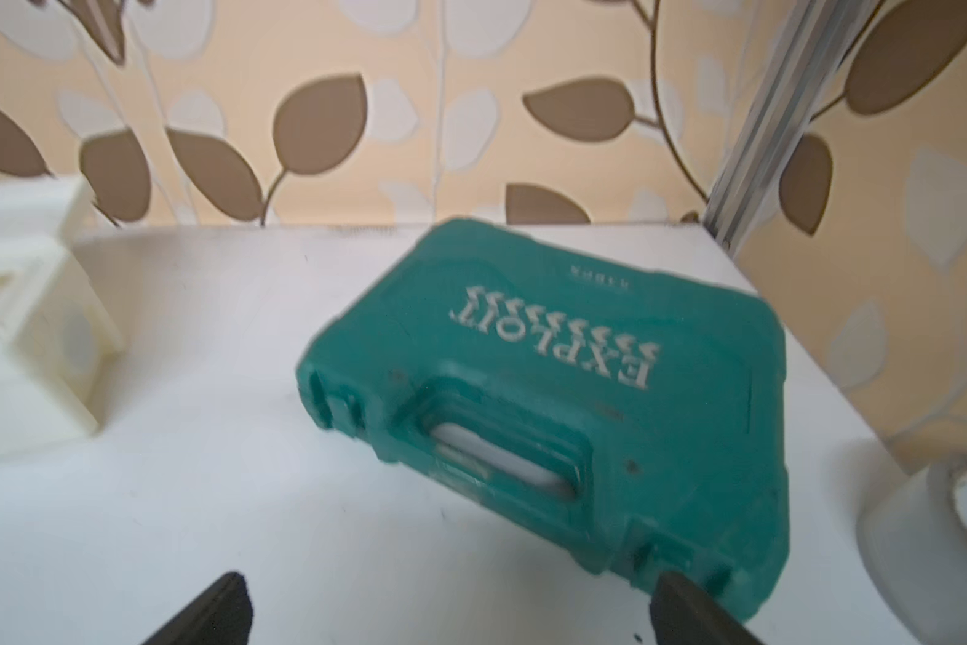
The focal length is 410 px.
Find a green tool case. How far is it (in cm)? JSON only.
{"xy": [616, 370], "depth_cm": 21.8}
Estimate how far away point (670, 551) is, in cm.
16.7
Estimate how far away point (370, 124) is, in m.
0.41
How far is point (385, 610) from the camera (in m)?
0.19
